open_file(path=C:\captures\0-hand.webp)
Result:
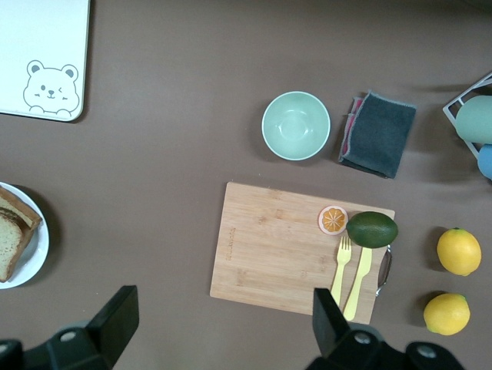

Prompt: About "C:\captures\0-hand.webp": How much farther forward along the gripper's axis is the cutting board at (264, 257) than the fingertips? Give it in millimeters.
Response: Roughly 412 millimetres

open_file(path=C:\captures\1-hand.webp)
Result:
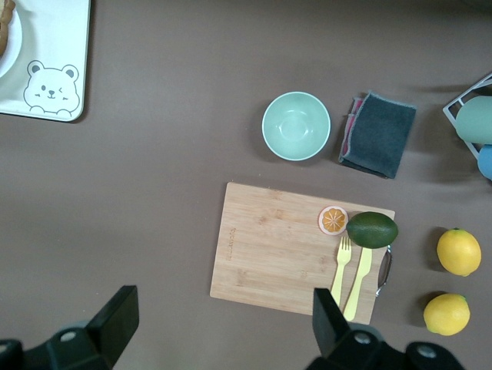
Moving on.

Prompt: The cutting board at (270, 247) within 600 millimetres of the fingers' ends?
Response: Yep

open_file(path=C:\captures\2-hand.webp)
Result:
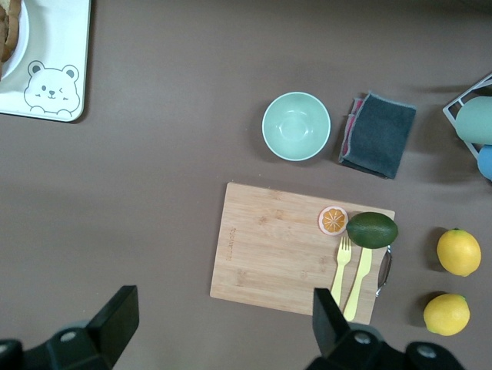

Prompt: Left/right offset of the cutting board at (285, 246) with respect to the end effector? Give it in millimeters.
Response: Right 87 millimetres

